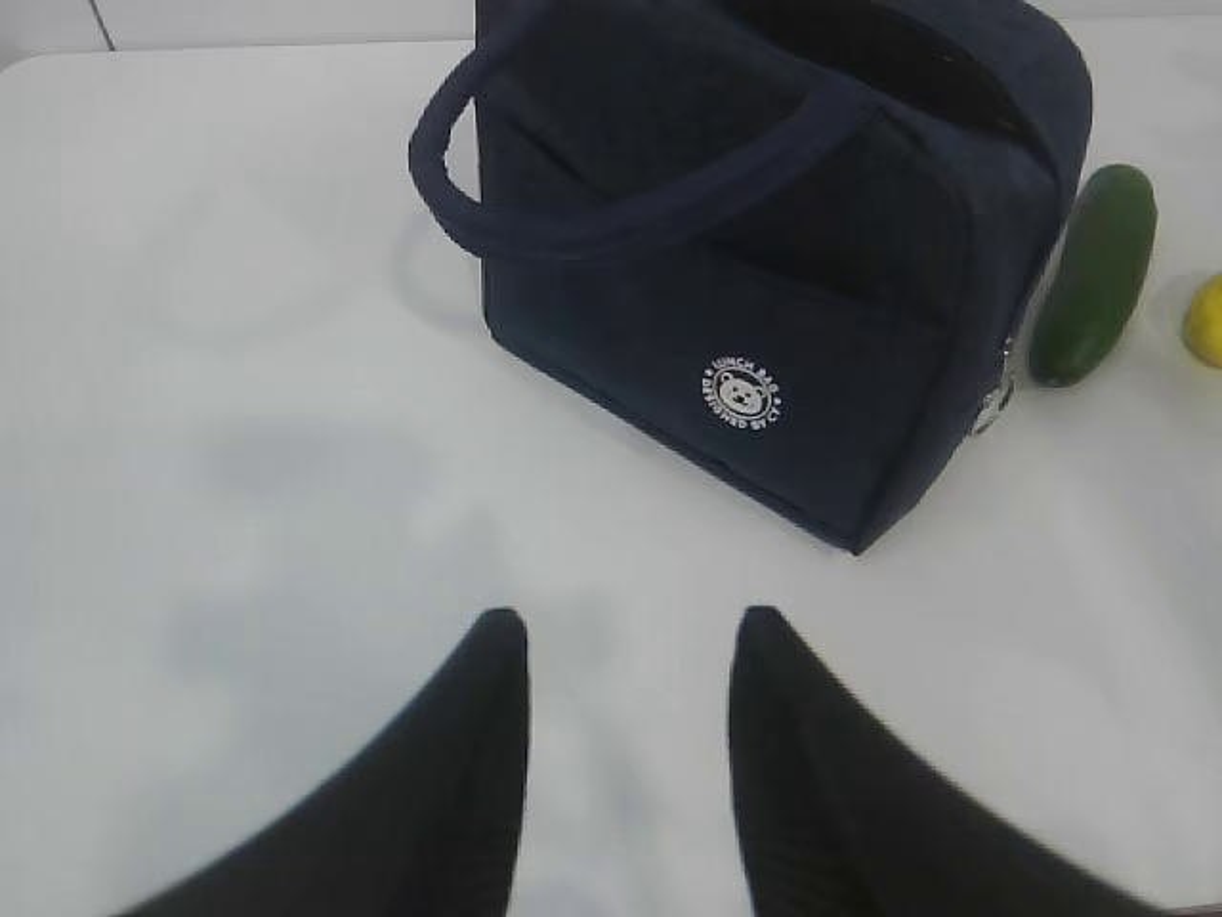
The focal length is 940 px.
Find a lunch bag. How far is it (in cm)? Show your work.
Position in the image: (783, 251)
Opposite edges: (470, 51), (1022, 318)
Size in pixels = sqrt((1022 - 470)**2 + (318 - 51)**2) = 613 px
Actual size ~ 20.7 cm
Depth = focal length * actual size / size in pixels = 940 * 20.7 / 613 = 31.7 cm
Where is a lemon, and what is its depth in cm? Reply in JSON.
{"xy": [1203, 318], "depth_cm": 44.5}
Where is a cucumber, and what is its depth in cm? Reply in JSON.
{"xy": [1093, 268], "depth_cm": 43.7}
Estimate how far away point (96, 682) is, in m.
0.358
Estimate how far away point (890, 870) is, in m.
0.066
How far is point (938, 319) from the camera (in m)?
0.298
